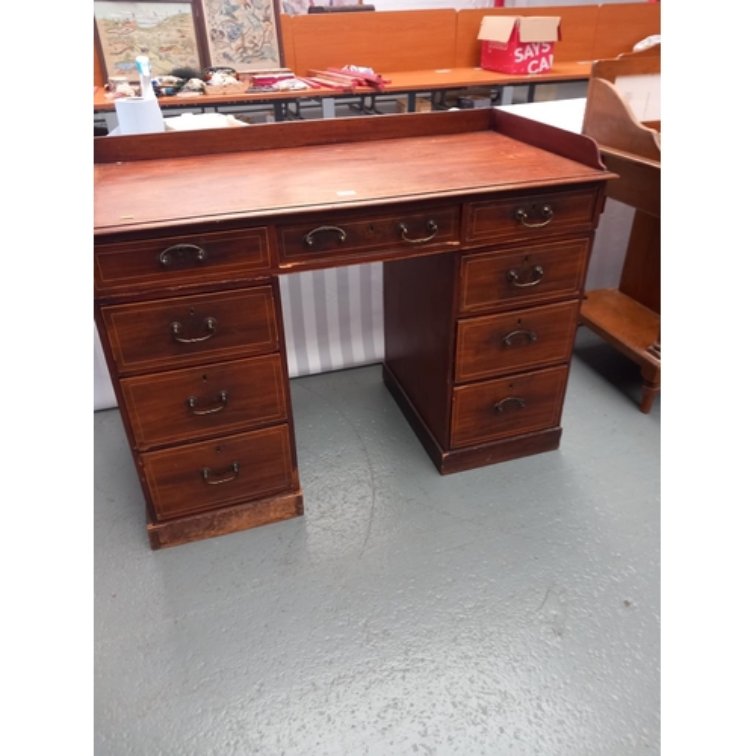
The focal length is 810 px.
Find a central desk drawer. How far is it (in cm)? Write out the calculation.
Location: (368, 235)
Endpoints: (280, 245), (458, 224)
Apparent size = √((458 - 280)² + (245 - 224)²) = 179 px
Real size ≈ 41.1 cm
Depth = focal length · real size / apparent size = 810 · 41.1 / 179 = 186.0 cm
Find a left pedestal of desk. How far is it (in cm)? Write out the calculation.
Location: (200, 378)
Endpoints: (173, 236), (227, 532)
Apparent size = √((227 - 173)² + (532 - 236)²) = 301 px
Real size ≈ 70.7 cm
Depth = focal length · real size / apparent size = 810 · 70.7 / 301 = 190.3 cm
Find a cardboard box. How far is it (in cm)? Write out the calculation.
Location: (519, 43)
Endpoints: (481, 47), (560, 38)
Apparent size = √((560 - 481)² + (47 - 38)²) = 80 px
Real size ≈ 34.9 cm
Depth = focal length · real size / apparent size = 810 · 34.9 / 80 = 353.4 cm
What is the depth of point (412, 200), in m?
1.820
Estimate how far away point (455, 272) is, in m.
1.994
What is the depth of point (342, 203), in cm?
178.0
